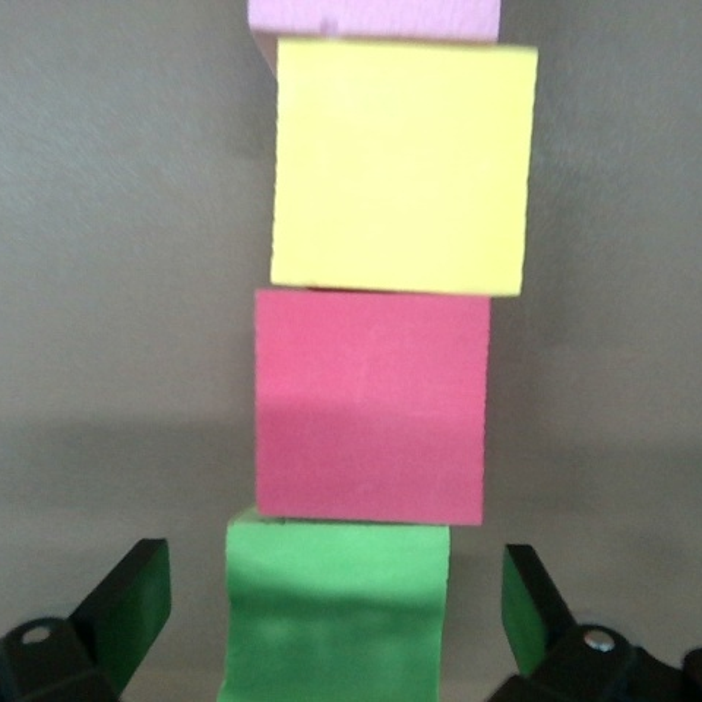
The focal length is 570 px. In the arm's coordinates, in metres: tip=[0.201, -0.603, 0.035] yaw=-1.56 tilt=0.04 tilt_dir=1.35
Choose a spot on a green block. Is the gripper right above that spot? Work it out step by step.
Green block: at (337, 603)
Spot straight below the gripper: (337, 571)
Gap right in the picture: about 0.002 m
Gap up in the picture: about 0.002 m
Picture right, in the arm's axes = (cos(yaw), sin(yaw)) = (cos(-1.56), sin(-1.56)) = (0.011, -1.000)
Picture up, in the arm's axes = (-sin(yaw), cos(yaw)) = (1.000, 0.011)
Move = gap right * picture right + gap up * picture up = 0.002 * (0.011, -1.000) + 0.002 * (1.000, 0.011) = (0.002, -0.002) m
Goal = tip + move = (0.201, -0.603) + (0.002, -0.002) = (0.203, -0.605) m
Length of the move = sqrt(0.002^2 + (-0.002)^2) = 0.003 m
Lined up (within 0.02 m)? 0.003 < 0.02, so yes
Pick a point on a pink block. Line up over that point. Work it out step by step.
Pink block: at (370, 380)
Spot straight below the gripper: (337, 571)
Gap right in the picture: about 0.012 m
Gap up in the picture: about 0.059 m
Picture right, in the arm's axes = (cos(yaw), sin(yaw)) = (cos(-1.56), sin(-1.56)) = (0.011, -1.000)
Picture up, in the arm's axes = (-sin(yaw), cos(yaw)) = (1.000, 0.011)
Move = gap right * picture right + gap up * picture up = 0.012 * (0.011, -1.000) + 0.059 * (1.000, 0.011) = (0.059, -0.011) m
Goal = tip + move = (0.201, -0.603) + (0.059, -0.011) = (0.260, -0.614) m
Length of the move = sqrt(0.059^2 + (-0.011)^2) = 0.060 m
Already lined up (within 0.02 m)? 0.060 >= 0.02, so no
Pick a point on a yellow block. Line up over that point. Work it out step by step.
Yellow block: at (405, 138)
Spot straight below the gripper: (337, 571)
Gap right in the picture: about 0.021 m
Gap up in the picture: about 0.114 m
Picture right, in the arm's axes = (cos(yaw), sin(yaw)) = (cos(-1.56), sin(-1.56)) = (0.011, -1.000)
Picture up, in the arm's axes = (-sin(yaw), cos(yaw)) = (1.000, 0.011)
Move = gap right * picture right + gap up * picture up = 0.021 * (0.011, -1.000) + 0.114 * (1.000, 0.011) = (0.114, -0.020) m
Goal = tip + move = (0.201, -0.603) + (0.114, -0.020) = (0.315, -0.623) m
Length of the move = sqrt(0.114^2 + (-0.020)^2) = 0.116 m
Already lined up (within 0.02 m)? 0.116 >= 0.02, so no
